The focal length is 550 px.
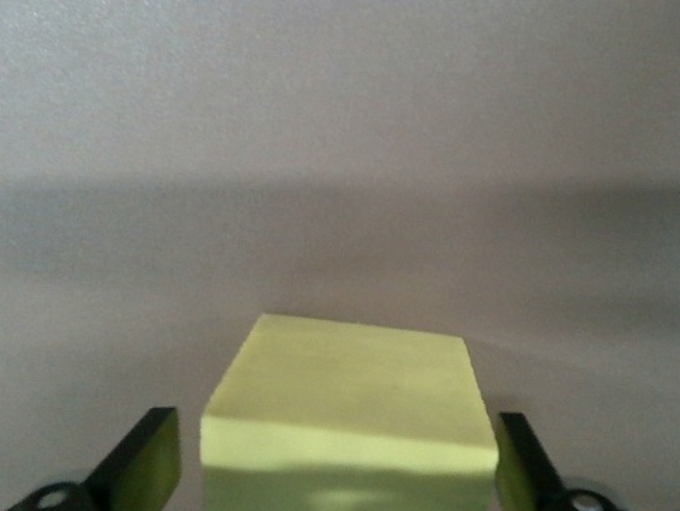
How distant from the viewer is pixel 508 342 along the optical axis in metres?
0.161

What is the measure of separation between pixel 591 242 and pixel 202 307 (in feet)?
0.385

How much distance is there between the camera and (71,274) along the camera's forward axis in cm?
17.3

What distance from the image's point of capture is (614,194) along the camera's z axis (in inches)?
5.84

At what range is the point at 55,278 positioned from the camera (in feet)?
0.572

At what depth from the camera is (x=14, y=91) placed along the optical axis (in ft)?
0.525

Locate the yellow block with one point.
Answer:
[347, 434]

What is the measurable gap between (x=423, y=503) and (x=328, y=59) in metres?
0.111

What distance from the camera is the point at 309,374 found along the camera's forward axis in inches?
5.28

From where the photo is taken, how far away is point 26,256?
6.83 inches

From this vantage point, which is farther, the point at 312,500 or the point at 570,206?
the point at 570,206

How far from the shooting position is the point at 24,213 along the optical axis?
0.170 metres

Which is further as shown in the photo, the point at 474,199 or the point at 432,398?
the point at 474,199

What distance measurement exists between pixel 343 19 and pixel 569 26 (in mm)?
60

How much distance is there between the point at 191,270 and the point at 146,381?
0.042m

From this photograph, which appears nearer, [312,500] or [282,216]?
[312,500]

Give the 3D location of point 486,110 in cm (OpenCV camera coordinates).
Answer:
(4.0, -3.9, 14.5)

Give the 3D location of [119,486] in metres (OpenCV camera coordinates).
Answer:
(-0.047, 0.049, 0.121)
